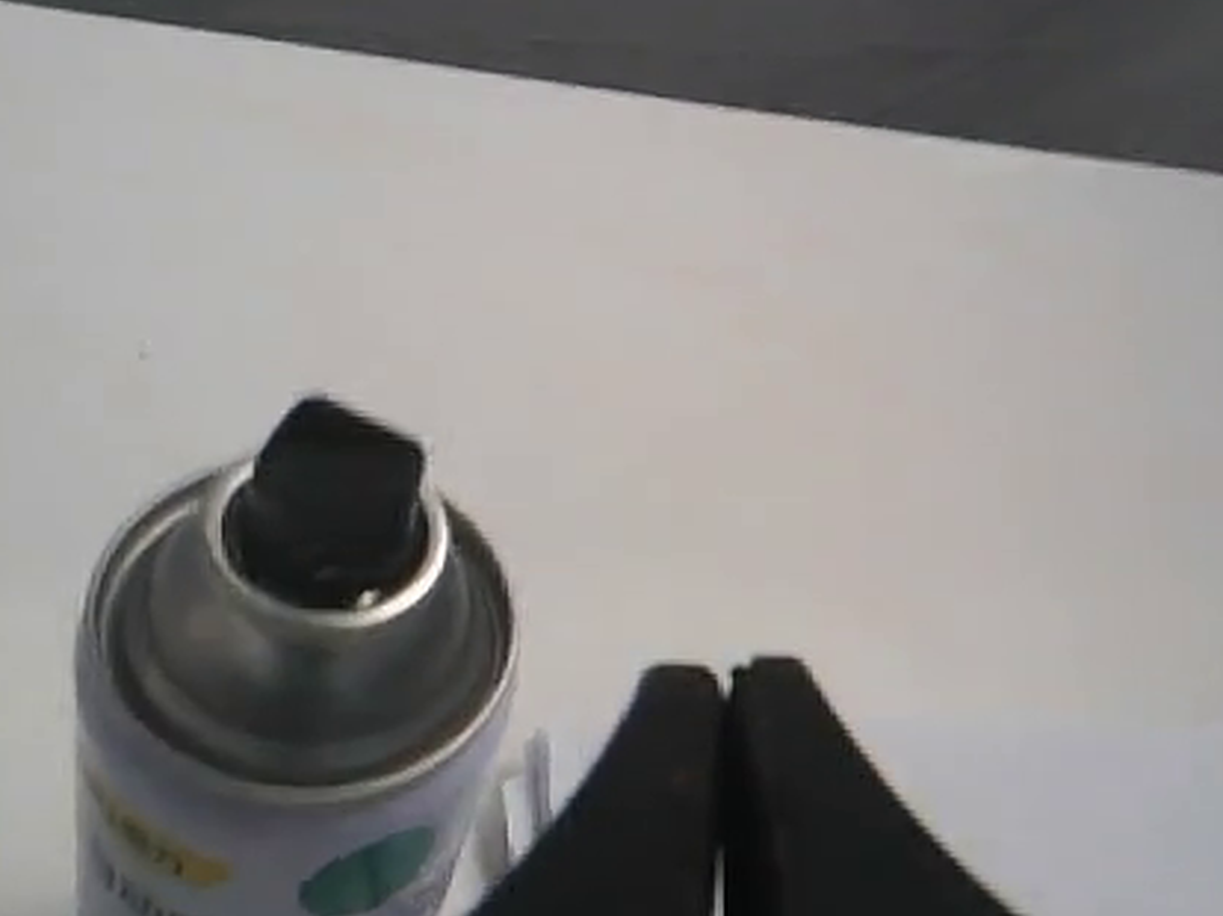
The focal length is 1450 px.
(1) If the arm reached for the image centre instead of the can at (293, 648), which way would it be off from the can at (293, 648), left or right?
Solution: right
(2) Of the left or right border of the picture, which does the black nozzle at (326, 530) sit away from?
Solution: right
